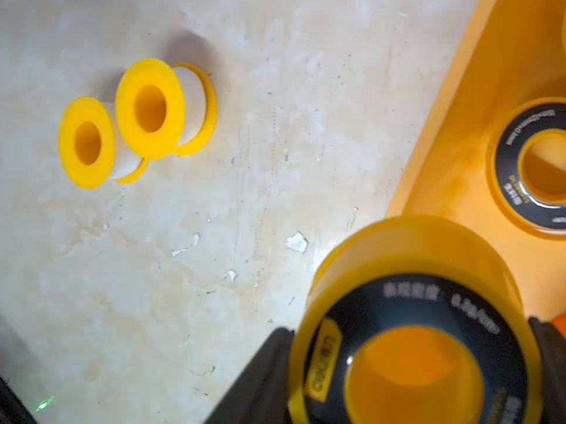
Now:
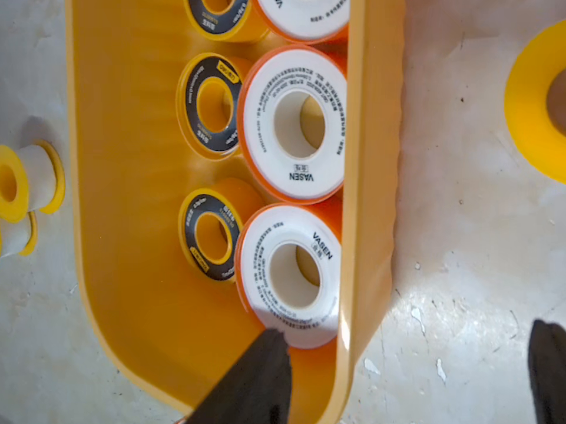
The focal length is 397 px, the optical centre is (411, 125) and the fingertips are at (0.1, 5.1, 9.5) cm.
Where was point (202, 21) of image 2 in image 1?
out of view
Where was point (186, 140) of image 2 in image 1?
[487, 185]
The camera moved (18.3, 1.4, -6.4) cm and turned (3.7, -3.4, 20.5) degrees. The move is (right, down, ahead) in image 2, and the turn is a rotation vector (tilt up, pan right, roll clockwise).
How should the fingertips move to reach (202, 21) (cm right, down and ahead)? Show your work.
In image 1: out of view, so can't triangulate
Estimated depth: about 22.0 cm
Right of the camera: about -11.6 cm
Down from the camera: about -5.4 cm
From the fingertips = (right, down, depth) - fingertips = (-11.6, -5.4, 22.0) - (0.1, 5.1, 9.5) = (-11.7, -10.5, 12.5) cm
Between the fingers? no
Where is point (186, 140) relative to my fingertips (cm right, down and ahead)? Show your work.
In image 1: (487, 185)
Lens distortion: small
Without the rotation = (487, 185) rotated by (-3.7, 3.4, -20.5) degrees = (533, 176)
Shift in x = 533 - 186 = 347 px
Pixels from centre = 533 - 411 = 122 px
Depth = (focal length * move right - pixels from centre * move ahead) / shift = (397 * 18.3 - 122 * (-6.4)) / 347 = (7265.1 - (-780.8)) / 347 = 8045.9 / 347 = 23.2 cm
Right of the camera = (x - centre x) * depth / focal length = (186 - 411) * 23.2 / 397 = -13.1 cm
Down from the camera = (y - centre y) * depth / focal length = (140 - 125) * 23.2 / 397 = 0.9 cm
From the fingertips = (right, down, depth) - fingertips = (-13.1, 0.9, 23.2) - (0.1, 5.1, 9.5) = (-13.2, -4.2, 13.7) cm
Between the fingers? no
